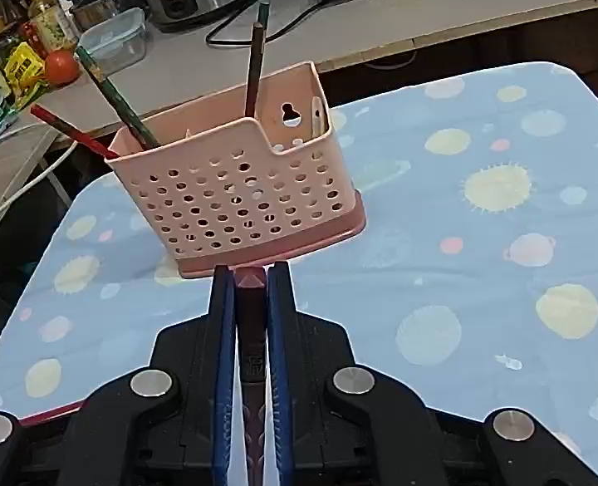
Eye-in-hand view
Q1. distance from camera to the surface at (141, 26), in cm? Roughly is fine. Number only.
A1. 87

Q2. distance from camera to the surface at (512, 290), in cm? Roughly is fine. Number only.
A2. 36

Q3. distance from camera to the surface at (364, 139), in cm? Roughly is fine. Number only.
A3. 56

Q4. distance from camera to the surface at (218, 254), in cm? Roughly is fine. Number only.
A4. 47

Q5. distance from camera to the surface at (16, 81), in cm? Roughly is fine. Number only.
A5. 99

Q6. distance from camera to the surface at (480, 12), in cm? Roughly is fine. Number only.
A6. 64

